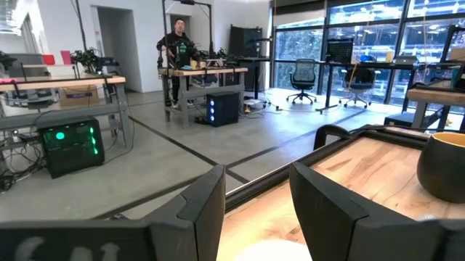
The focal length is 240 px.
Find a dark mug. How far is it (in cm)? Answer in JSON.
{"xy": [441, 162], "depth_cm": 39.7}
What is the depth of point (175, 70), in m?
2.901
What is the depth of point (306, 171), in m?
0.095
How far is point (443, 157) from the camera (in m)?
0.394
